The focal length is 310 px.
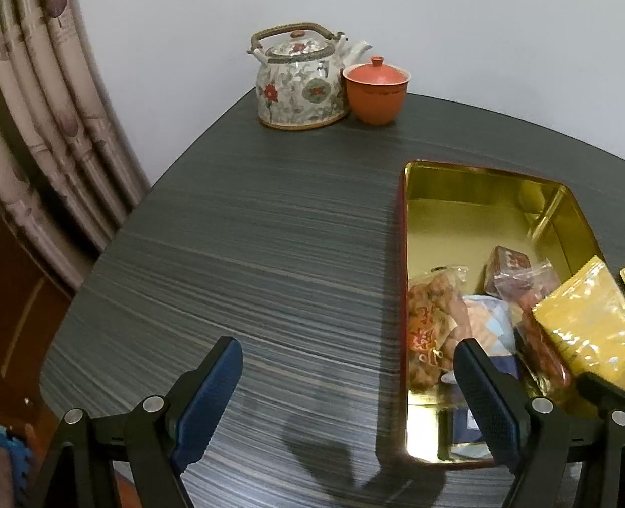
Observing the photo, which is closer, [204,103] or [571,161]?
[571,161]

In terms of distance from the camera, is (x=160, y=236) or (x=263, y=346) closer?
(x=263, y=346)

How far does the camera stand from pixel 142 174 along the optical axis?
856 mm

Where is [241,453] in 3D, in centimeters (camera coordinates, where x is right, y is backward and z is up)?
(-4.9, -16.7, -12.8)

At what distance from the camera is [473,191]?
0.261 m

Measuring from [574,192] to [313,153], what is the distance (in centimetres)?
33.4

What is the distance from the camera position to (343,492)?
147 mm

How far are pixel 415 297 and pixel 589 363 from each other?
125 mm

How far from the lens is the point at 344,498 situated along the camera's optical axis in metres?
0.144

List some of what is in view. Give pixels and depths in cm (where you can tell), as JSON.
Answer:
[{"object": "rounded floral ceramic teapot", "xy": [303, 77], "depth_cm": 33.2}, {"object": "pleated patterned curtain", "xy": [39, 117]}, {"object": "small dark red square packet", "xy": [509, 263], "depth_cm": 19.8}, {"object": "orange-red lidded clay cup", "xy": [377, 89], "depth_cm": 32.5}]

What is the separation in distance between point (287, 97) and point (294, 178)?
0.118 meters

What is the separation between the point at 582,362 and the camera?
117 mm

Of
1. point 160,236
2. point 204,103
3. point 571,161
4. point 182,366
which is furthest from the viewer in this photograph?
point 204,103

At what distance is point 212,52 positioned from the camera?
0.483m

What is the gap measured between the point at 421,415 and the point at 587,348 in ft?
0.367

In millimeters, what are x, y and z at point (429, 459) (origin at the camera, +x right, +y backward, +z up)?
(69, -150, -127)

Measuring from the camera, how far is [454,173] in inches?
9.77

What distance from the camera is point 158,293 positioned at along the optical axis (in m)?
0.250
